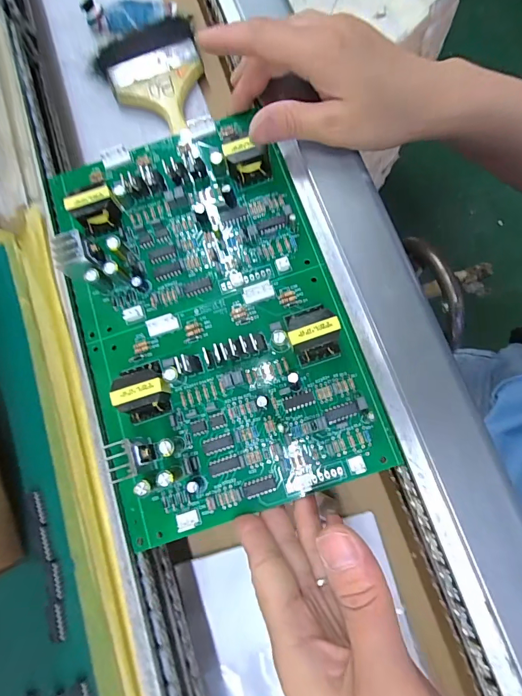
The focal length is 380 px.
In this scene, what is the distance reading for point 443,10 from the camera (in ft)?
2.053

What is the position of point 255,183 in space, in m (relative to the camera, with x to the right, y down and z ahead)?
(-0.003, -0.114, 0.261)

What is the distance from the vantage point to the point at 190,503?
0.221 metres

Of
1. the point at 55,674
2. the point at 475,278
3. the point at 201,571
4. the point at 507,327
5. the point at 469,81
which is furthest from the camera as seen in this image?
the point at 507,327

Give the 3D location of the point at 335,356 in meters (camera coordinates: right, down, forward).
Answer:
(0.046, 0.005, 0.231)

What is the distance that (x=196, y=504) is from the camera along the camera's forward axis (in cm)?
22.1

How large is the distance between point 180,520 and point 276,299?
144mm

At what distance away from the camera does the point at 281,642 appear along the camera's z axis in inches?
5.98

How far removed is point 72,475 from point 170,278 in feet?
0.436

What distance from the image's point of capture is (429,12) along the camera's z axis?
590 mm

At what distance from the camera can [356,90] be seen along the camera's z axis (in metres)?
0.212

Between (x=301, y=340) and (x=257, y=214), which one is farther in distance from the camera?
(x=257, y=214)

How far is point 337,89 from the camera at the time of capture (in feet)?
0.700

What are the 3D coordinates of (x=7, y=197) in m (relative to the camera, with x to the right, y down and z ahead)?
(-0.176, -0.104, 0.262)

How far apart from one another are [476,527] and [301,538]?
9.2 centimetres

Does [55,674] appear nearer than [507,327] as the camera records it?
Yes

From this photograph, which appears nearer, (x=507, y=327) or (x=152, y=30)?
(x=152, y=30)

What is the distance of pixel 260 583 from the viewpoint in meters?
0.175

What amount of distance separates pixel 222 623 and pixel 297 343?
0.230 metres

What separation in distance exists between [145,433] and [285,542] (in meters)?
0.104

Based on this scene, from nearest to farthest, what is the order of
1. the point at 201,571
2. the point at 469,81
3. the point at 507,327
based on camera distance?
the point at 469,81, the point at 201,571, the point at 507,327

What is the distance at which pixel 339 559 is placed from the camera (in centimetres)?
14.3

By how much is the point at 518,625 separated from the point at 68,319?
0.303 m
